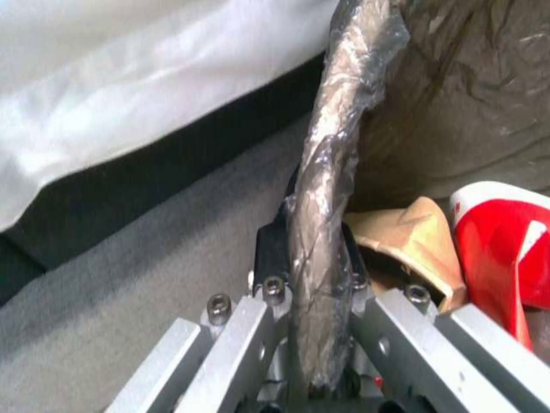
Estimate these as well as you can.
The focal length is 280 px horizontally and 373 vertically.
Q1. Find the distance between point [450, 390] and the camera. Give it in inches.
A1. 2.5 in.

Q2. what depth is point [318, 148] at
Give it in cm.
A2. Estimated at 10.4 cm.

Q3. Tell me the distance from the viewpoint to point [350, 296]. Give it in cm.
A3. I'd say 10.0 cm.

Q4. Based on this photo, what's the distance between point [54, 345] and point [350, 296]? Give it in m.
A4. ~0.329 m

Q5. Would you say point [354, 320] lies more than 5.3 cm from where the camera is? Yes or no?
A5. Yes

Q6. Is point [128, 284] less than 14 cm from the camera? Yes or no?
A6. No

